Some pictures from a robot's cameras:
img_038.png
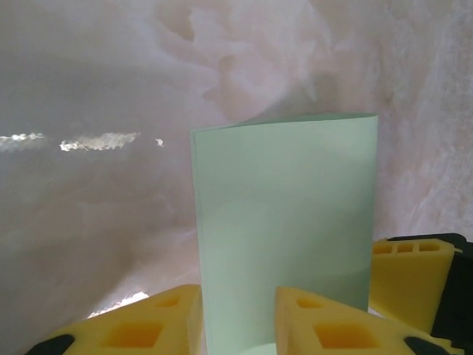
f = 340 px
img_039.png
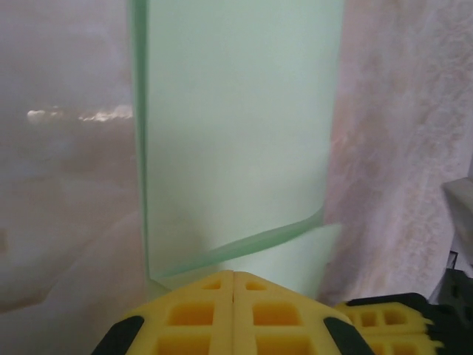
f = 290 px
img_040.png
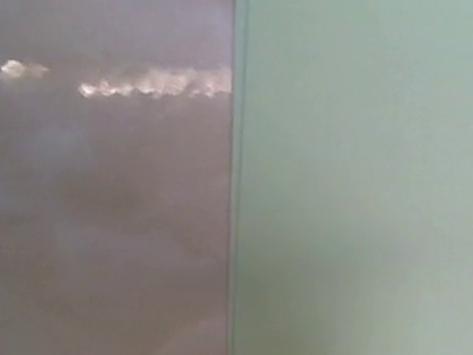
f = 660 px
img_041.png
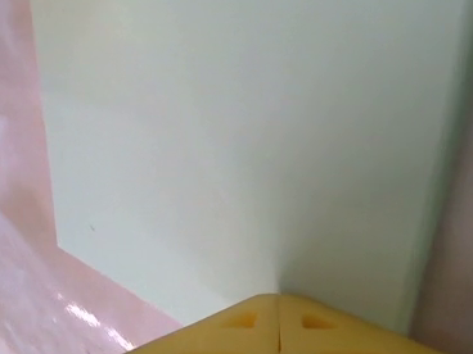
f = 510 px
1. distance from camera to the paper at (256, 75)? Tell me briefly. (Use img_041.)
The paper at (256, 75) is at a depth of 0.08m.
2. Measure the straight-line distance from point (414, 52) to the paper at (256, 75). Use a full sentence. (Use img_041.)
Measured in 3D, the distance from point (414, 52) to the paper at (256, 75) is 0.03m.
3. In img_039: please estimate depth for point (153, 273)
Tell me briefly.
The photo places point (153, 273) at a depth of 0.09m.
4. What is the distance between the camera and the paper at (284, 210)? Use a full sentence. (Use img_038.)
Along the camera's viewing axis, the paper at (284, 210) is 0.12m out.
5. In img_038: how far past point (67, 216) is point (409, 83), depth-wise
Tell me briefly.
The depth of point (409, 83) exceeds that of point (67, 216) by 0.14m.
